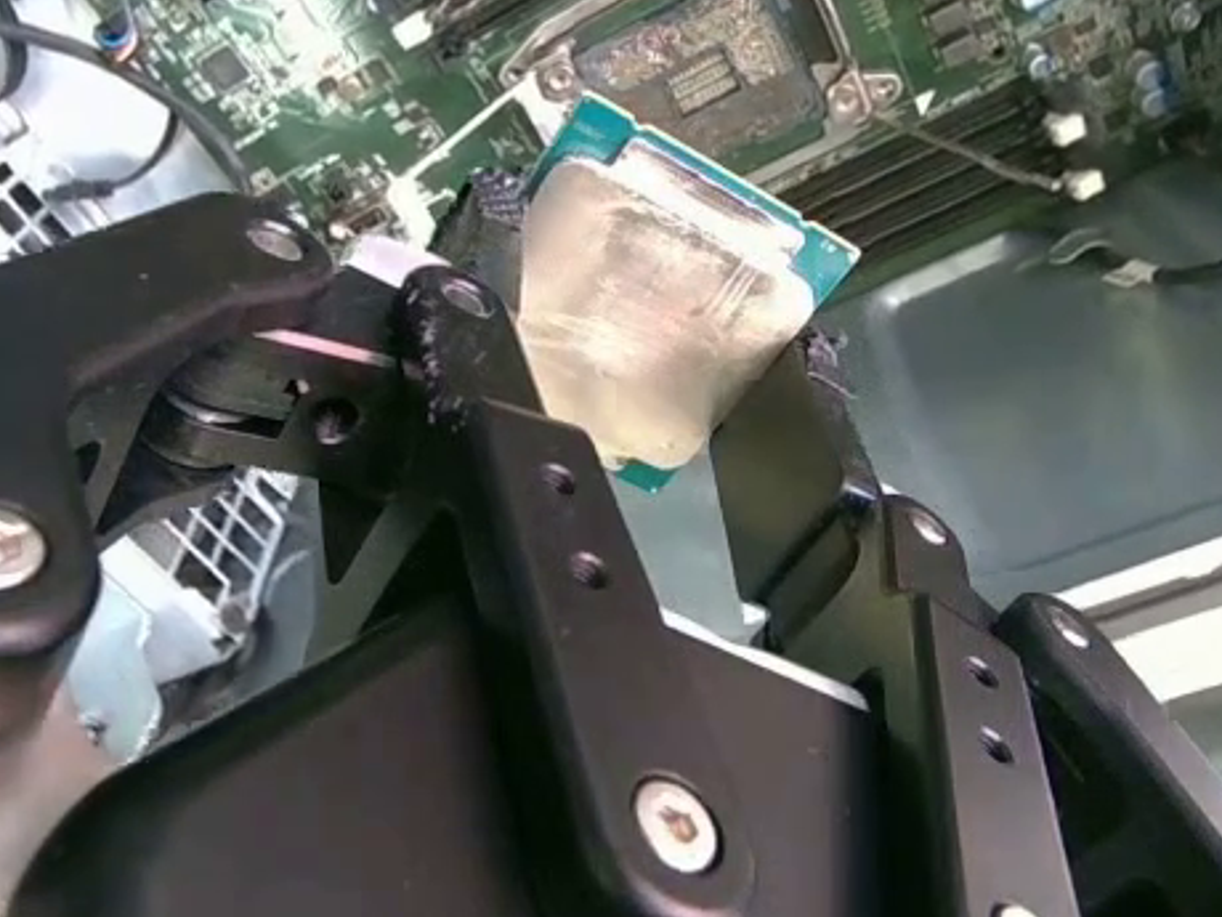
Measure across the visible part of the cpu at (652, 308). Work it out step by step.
Actual size: about 4.0 cm
Edges: (521, 230), (760, 373)
Size in pixels = sqrt((760 - 521)^2 + (373 - 230)^2) = 279 px
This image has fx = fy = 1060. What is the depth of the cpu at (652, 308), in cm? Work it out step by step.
Distance from the camera = focal length * actual size / size in pixels = 1060 * 4.0 / 279 = 15.2 cm
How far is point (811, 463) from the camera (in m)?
0.133
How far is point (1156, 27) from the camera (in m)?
0.298
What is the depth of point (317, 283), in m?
0.105
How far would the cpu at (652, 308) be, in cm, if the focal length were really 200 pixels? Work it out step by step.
Distance from the camera = focal length * actual size / size in pixels = 200 * 4.0 / 279 = 2.9 cm
